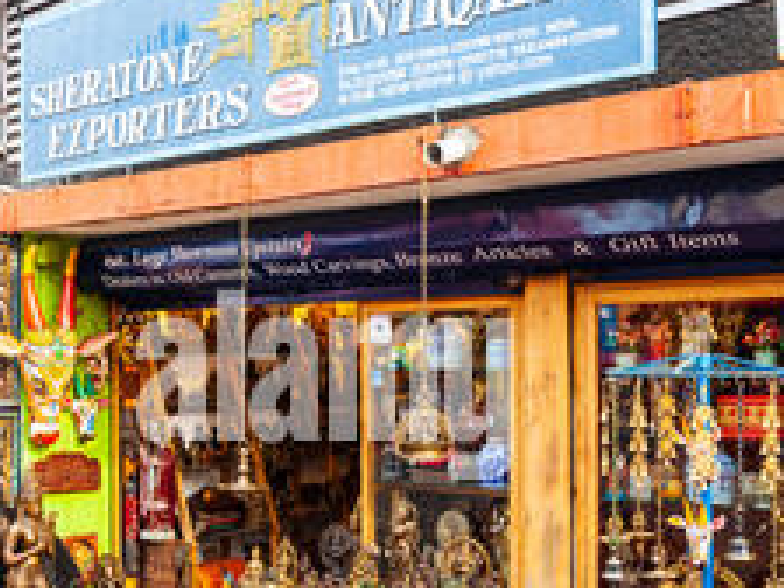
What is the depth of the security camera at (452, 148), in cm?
644.1
